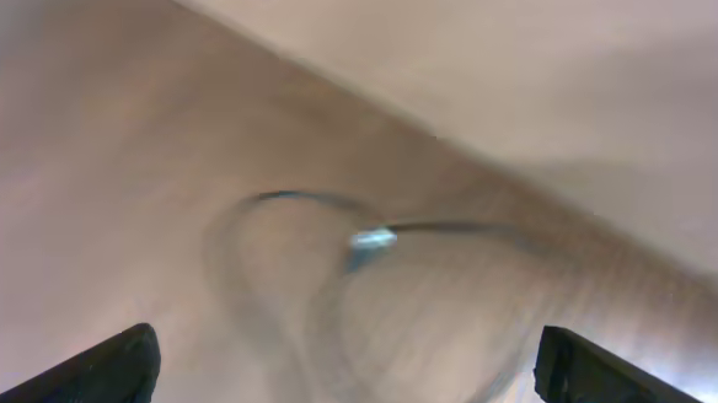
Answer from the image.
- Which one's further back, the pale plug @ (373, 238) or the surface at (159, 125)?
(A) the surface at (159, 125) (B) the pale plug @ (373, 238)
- A
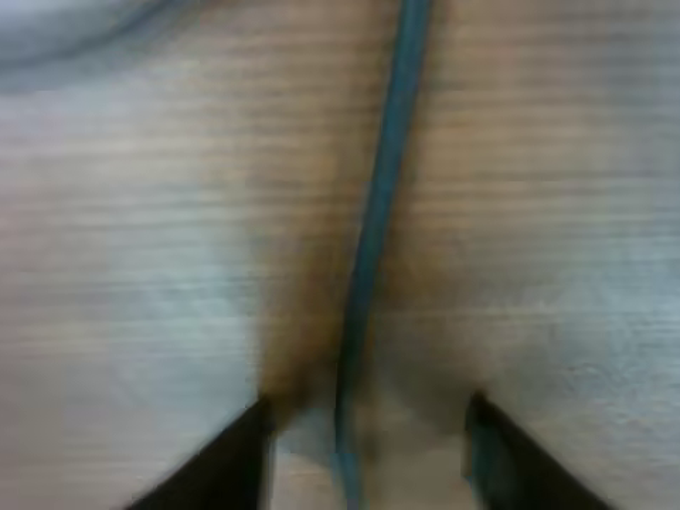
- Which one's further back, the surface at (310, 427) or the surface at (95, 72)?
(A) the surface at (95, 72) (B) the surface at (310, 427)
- B
